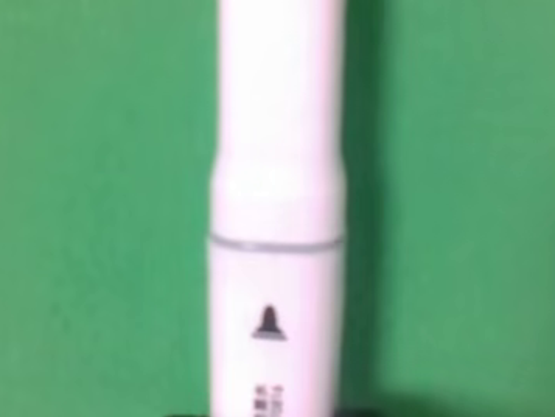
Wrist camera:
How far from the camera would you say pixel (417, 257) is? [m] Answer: 0.135 m
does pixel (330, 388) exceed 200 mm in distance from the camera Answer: no
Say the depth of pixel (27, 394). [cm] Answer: 13.9 cm
